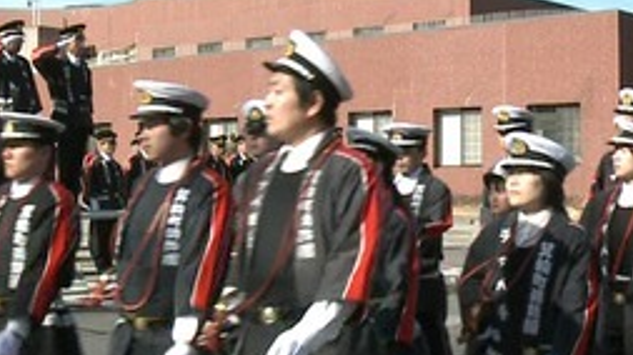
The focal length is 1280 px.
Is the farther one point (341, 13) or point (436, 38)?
point (341, 13)

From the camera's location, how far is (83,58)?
12.6m

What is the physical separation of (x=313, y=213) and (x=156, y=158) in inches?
55.2

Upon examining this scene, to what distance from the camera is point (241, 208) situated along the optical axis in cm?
467

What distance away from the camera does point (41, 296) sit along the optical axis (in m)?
5.68

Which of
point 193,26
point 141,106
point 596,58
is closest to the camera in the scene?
point 141,106

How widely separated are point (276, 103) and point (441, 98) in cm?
3356

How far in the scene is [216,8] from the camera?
181 feet

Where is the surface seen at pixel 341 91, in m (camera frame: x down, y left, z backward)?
(-0.32, -0.09, -4.74)

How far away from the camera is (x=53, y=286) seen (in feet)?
18.7

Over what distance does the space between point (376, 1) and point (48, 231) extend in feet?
149

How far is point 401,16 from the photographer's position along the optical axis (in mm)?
49163

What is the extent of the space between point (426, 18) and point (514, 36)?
12.0 metres

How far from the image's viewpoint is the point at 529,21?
36212 mm

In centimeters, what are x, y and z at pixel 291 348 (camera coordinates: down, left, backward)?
(55, 8, -417)

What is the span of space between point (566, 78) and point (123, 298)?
31005mm

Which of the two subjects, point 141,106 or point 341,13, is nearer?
point 141,106

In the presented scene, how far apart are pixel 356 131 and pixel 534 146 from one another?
4.22 feet

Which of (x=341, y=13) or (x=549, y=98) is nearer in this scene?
(x=549, y=98)

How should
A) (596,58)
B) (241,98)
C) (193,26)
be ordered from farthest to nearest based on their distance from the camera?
(193,26)
(241,98)
(596,58)

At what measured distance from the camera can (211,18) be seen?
2170 inches

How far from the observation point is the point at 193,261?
524 centimetres

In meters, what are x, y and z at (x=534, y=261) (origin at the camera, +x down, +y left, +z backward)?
(0.35, -0.92, -5.46)
